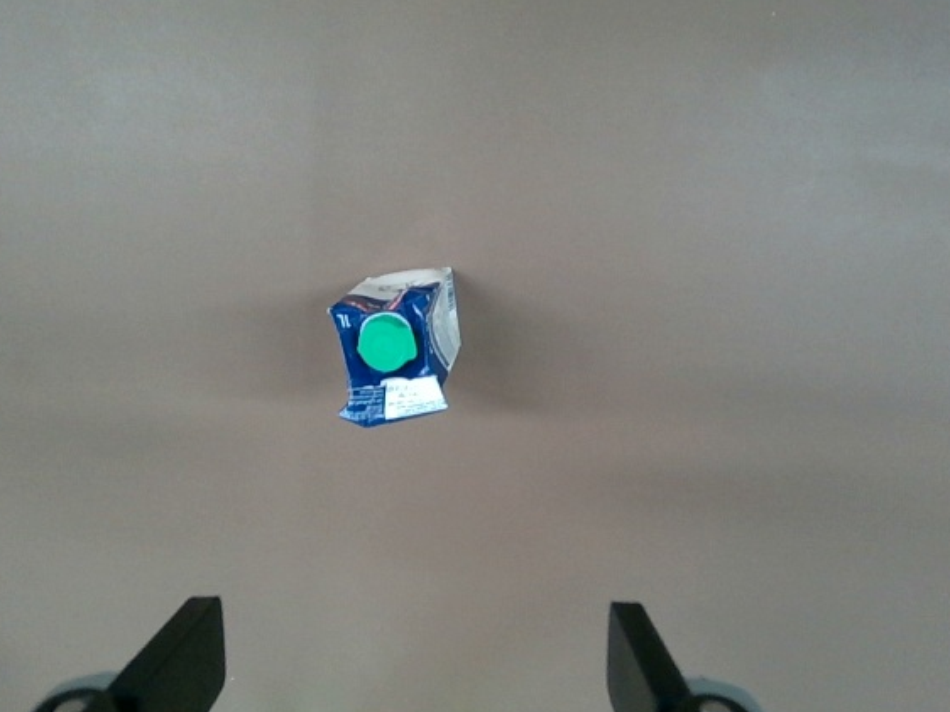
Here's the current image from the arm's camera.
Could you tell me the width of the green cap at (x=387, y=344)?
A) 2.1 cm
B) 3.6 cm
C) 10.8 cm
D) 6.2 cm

B)

